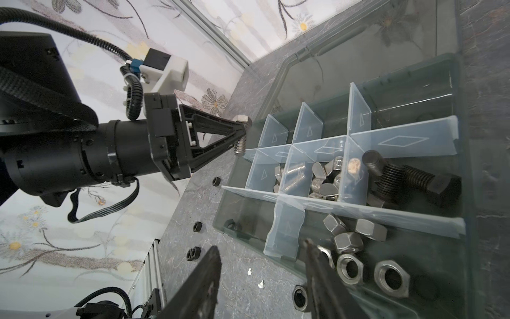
Q: remaining end effector advance to the silver nuts at (356,240) (cm)? Leave out the unit.
A: 5.3
Q: how far from the wing nuts at (326,181) are the gripper tips right now
I need it in cm. Leave out the unit.
A: 15.1
Q: Is the silver nuts at (356,240) on the gripper's right or left side?
A: right
